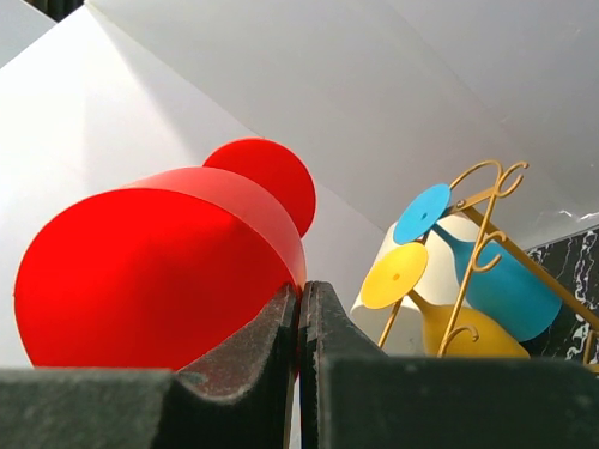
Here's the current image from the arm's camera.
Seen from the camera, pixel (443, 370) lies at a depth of 0.03 metres.
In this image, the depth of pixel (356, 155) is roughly 0.94 metres.
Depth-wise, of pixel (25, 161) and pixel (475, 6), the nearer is pixel (475, 6).
